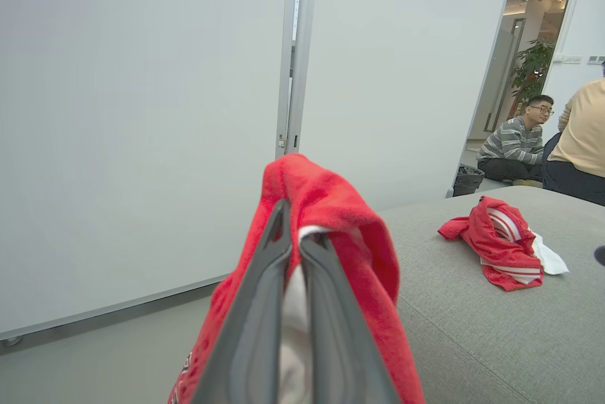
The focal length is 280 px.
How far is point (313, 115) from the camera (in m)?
0.803
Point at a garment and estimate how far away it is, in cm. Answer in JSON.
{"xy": [513, 143], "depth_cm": 222.9}
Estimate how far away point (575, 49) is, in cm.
277.5
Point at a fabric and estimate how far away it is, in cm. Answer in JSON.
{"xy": [501, 169], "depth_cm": 230.0}
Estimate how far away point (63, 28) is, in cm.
46.6
